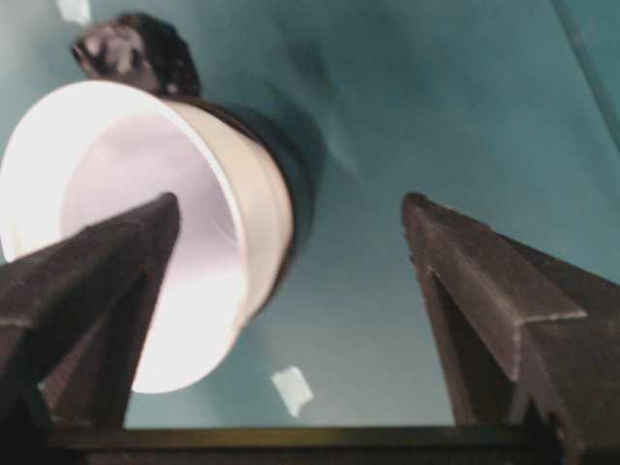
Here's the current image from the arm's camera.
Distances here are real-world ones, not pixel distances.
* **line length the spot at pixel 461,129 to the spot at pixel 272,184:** 3 in
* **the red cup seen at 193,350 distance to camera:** no red cup visible
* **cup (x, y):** 195,321
